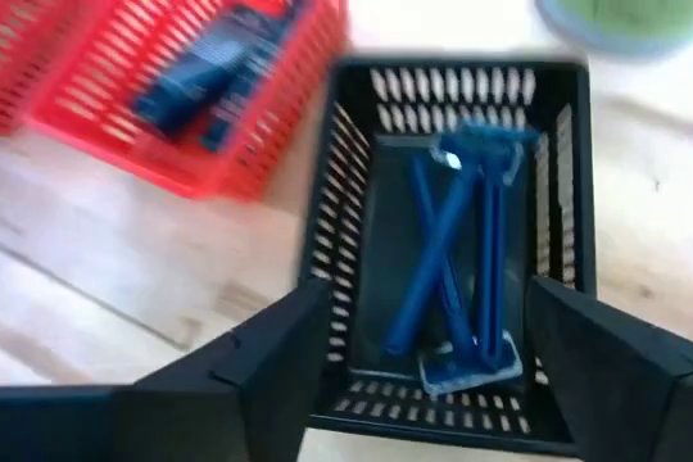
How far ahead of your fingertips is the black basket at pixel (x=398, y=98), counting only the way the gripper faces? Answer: Approx. 11.9 centimetres
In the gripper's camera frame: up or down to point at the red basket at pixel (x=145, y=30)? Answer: Up
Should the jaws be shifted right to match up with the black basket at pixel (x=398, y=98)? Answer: No
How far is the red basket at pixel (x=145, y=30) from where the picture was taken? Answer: Approx. 23.2 centimetres
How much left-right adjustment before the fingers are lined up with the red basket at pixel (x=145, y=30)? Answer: 15.2 centimetres left
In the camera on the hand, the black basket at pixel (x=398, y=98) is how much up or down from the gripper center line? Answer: 4.4 centimetres up
